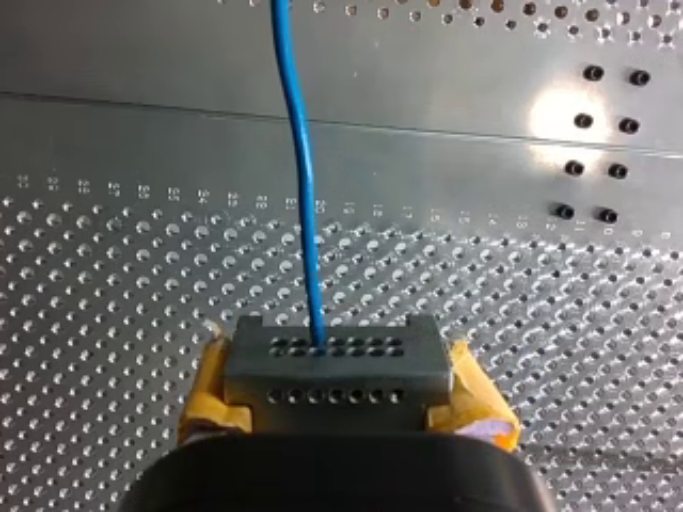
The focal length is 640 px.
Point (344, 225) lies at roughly 444 mm from the camera.
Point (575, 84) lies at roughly 423 mm from the camera.
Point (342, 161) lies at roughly 432 mm from the camera.
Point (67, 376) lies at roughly 469 mm from the camera.
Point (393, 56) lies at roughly 414 mm from the camera.
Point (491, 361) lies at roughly 477 mm from the camera.
